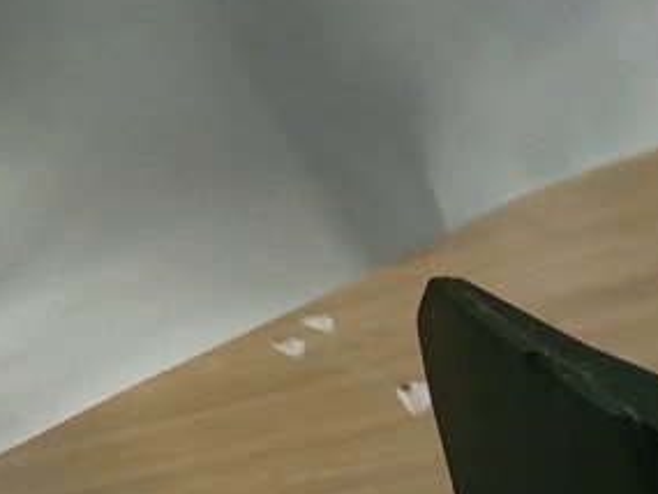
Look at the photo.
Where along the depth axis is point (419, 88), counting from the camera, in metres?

0.128 m.

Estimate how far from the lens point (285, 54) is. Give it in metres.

0.118 m.

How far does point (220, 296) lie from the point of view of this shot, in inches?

6.5 in.

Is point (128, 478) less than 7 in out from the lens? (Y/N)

N.

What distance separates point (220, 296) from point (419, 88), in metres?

0.058 m.

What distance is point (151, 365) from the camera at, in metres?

0.184 m.

